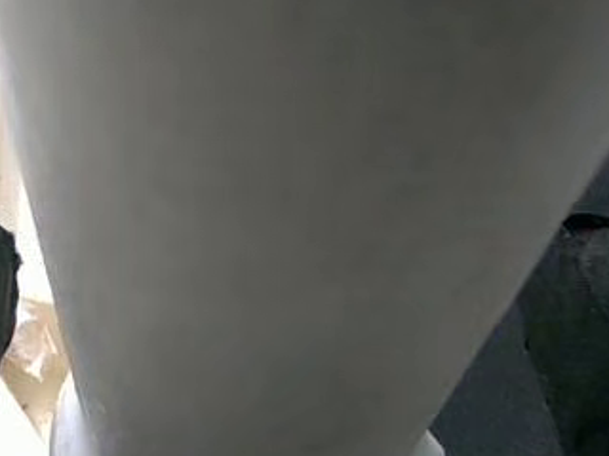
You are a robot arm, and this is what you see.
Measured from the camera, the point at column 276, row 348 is 62 mm away.
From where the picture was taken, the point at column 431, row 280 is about 66 mm away.
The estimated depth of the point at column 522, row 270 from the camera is 80 mm.
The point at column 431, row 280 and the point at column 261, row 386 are 17 mm apart.
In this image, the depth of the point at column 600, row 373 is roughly 88 mm.
